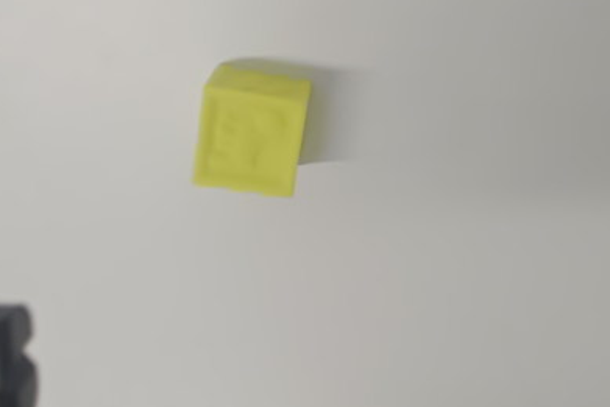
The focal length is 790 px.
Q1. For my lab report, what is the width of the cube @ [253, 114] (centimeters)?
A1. roughly 5.2 cm

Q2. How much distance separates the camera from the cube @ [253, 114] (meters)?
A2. roughly 0.408 m

